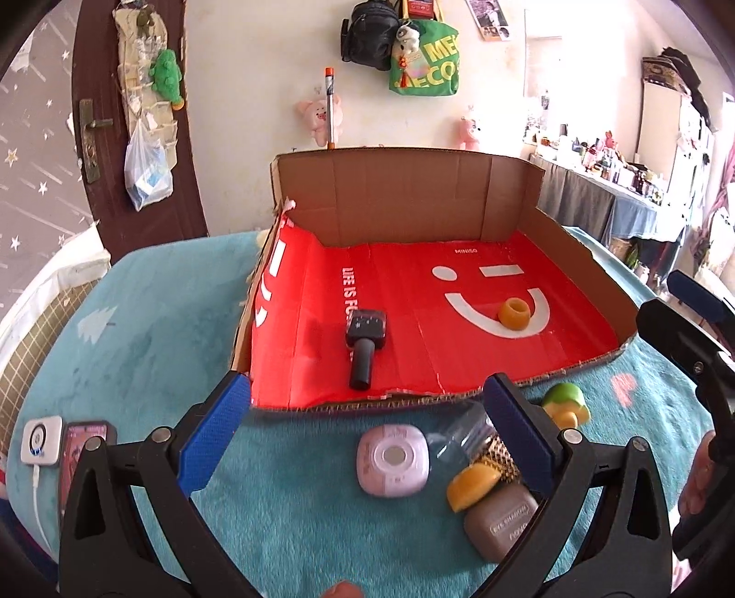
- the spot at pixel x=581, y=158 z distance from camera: 1182 millimetres.
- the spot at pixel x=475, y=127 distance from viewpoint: 1146 millimetres.
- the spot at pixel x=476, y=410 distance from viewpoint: 166 millimetres.
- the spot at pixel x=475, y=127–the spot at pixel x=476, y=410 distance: 1409 millimetres.
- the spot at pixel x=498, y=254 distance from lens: 386 millimetres.
